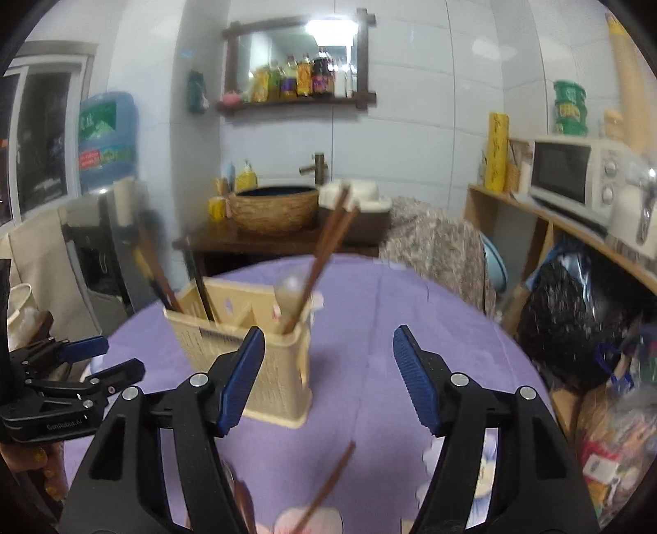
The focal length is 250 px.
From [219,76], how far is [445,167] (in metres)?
1.247

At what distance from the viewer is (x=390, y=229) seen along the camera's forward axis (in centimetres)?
87.1

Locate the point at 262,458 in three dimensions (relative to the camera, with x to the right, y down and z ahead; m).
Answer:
(-0.074, 0.215, 0.214)

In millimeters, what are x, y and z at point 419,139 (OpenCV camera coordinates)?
(427, -596, 1035)

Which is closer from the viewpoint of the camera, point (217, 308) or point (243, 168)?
point (217, 308)

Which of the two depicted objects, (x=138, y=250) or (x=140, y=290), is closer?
(x=138, y=250)

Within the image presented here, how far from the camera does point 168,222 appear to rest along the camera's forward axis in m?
0.898

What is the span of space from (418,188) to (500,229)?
0.482 m

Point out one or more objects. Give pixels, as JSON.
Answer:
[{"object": "black bag", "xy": [575, 325]}]

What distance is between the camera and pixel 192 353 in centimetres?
22.9

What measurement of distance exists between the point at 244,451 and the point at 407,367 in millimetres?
247

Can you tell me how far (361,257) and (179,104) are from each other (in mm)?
943

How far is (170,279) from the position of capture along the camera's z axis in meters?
1.019

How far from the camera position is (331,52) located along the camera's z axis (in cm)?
89.1

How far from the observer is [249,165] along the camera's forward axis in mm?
1147

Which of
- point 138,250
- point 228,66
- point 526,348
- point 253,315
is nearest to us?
point 138,250

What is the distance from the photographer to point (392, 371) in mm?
338

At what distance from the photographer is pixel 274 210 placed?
818 mm
